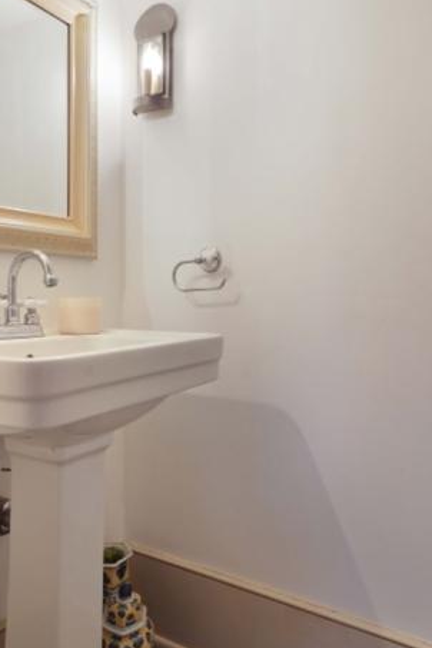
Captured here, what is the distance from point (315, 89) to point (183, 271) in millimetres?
598

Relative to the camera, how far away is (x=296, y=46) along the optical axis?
125 centimetres

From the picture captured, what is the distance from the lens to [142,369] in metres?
0.89

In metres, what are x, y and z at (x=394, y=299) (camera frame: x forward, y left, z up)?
(1.16, -0.42, 0.06)

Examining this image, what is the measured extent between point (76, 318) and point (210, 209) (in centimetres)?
49

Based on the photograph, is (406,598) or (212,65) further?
(212,65)

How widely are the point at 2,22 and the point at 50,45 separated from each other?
15cm

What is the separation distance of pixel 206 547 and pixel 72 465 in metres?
0.67

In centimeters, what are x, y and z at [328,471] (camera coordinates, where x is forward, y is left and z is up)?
(125, -29, -38)

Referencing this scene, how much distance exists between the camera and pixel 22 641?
0.99 meters

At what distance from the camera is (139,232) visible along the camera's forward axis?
5.03 ft

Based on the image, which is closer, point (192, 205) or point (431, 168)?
point (431, 168)

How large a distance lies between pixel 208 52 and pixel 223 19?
9 centimetres

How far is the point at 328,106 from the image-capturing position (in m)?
1.22

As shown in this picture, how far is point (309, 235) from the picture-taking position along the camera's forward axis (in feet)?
4.10

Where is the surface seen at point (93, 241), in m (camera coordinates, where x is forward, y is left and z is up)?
(1.44, 0.37, 0.25)

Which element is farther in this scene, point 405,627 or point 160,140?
point 160,140

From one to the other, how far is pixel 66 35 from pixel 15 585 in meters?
1.42

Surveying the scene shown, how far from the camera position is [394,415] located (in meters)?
1.17

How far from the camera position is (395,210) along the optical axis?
115 cm

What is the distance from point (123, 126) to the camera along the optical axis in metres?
1.55
